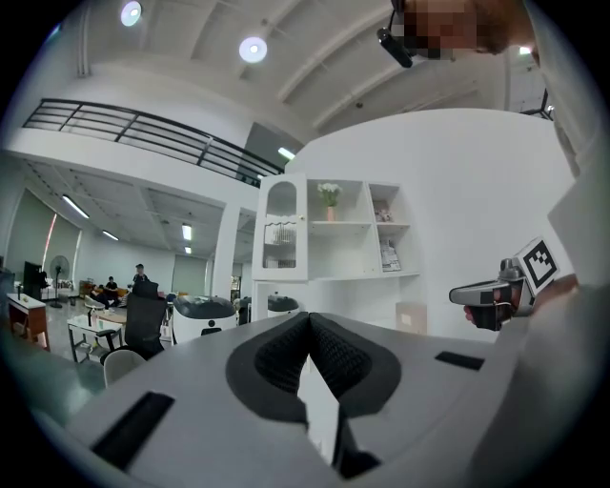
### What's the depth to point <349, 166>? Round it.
About 1.5 metres.

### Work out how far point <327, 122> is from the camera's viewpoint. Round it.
About 4.0 metres.

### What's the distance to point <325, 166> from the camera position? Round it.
About 1.9 metres.

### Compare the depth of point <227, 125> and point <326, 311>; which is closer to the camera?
Point <326, 311>.

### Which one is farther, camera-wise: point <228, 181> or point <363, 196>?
Point <228, 181>.

